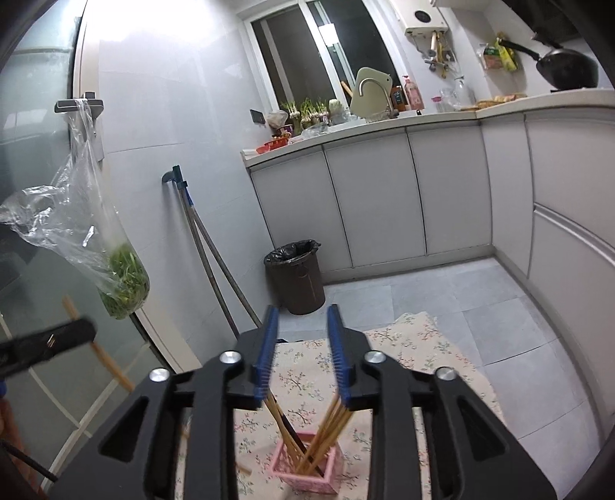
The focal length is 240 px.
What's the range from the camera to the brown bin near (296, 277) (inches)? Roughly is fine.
42 in
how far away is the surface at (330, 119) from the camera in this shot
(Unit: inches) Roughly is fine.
58 in
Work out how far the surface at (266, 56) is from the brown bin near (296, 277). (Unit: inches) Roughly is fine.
71 in
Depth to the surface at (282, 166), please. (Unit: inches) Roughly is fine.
44 in
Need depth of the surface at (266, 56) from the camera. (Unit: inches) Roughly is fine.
56 in
